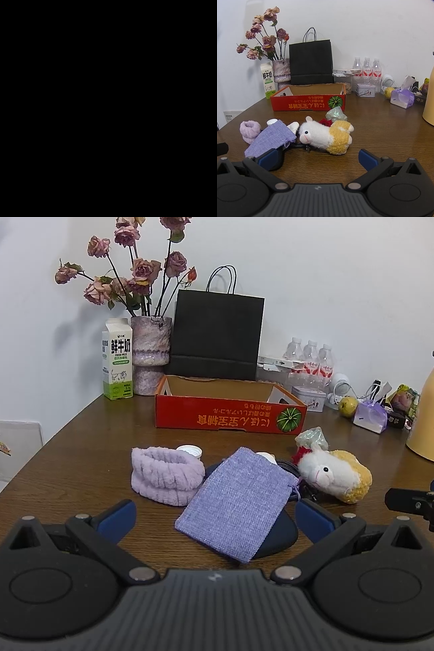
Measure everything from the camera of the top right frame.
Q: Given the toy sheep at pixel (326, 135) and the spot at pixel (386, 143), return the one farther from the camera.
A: spot at pixel (386, 143)
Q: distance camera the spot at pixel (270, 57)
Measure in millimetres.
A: 683
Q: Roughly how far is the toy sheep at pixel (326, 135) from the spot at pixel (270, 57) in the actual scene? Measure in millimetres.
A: 669
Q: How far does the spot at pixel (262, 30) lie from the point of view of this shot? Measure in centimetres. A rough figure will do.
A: 72
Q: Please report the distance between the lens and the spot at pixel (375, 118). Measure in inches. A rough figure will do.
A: 17
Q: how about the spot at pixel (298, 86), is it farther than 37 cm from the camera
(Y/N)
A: Y.
